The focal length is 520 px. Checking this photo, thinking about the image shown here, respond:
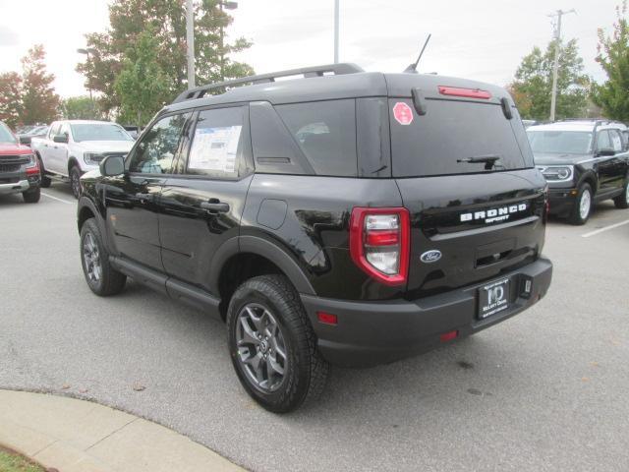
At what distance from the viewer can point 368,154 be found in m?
2.55

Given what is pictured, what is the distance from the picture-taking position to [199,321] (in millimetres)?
4500

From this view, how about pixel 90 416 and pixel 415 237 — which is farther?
pixel 90 416

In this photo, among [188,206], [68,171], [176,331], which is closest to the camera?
[188,206]

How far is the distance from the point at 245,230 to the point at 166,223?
39.8 inches

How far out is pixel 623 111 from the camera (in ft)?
71.5

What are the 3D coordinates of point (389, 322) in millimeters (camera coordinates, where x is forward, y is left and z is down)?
(2482, -356, 407)

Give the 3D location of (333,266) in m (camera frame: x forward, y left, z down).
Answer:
(2.55, -0.09, 0.15)

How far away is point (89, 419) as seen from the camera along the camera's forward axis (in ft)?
9.62

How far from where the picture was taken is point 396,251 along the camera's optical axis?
250 centimetres

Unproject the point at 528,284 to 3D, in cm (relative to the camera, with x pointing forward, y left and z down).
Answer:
(313, -128, 29)

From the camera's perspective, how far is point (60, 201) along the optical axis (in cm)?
1227

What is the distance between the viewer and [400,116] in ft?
8.69

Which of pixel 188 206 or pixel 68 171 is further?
pixel 68 171

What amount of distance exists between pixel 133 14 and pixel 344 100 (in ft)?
115

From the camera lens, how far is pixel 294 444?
273 cm

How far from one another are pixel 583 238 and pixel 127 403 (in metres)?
7.24

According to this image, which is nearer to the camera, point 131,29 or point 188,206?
point 188,206

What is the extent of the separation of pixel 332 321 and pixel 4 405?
2038 mm

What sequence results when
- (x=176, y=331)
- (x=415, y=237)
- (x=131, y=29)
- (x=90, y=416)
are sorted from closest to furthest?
1. (x=415, y=237)
2. (x=90, y=416)
3. (x=176, y=331)
4. (x=131, y=29)

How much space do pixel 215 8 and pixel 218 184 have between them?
3234 cm

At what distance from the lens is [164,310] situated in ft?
15.6

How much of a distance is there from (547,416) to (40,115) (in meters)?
41.4
